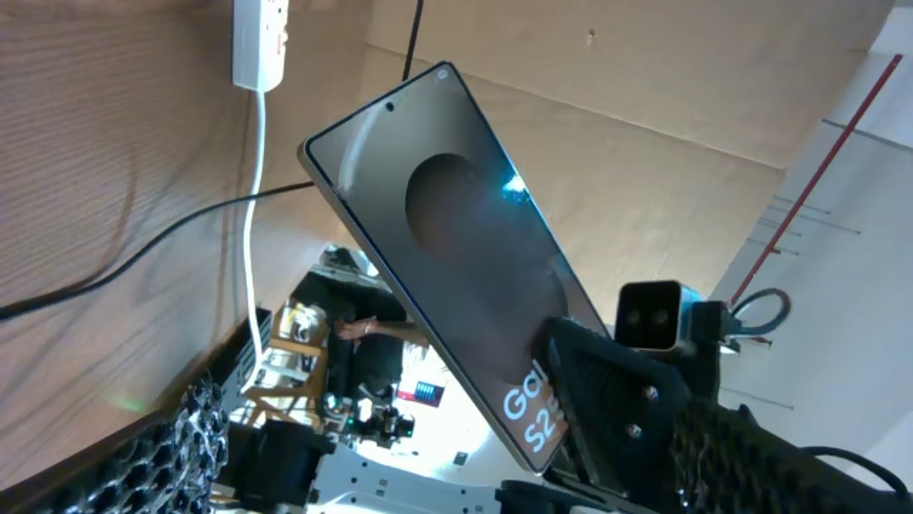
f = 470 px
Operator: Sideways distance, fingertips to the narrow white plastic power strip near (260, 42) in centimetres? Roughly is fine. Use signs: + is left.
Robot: 17
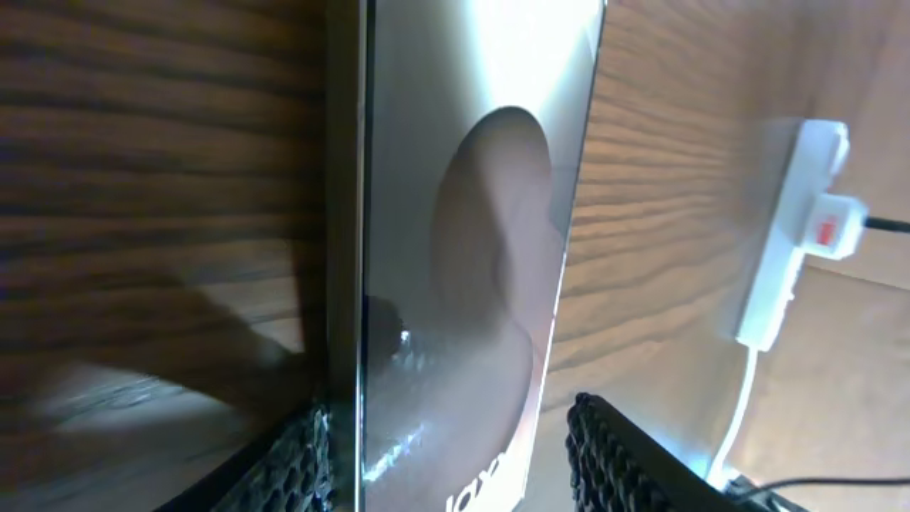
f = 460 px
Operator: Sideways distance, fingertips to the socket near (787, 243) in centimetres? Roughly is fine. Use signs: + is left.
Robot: -28
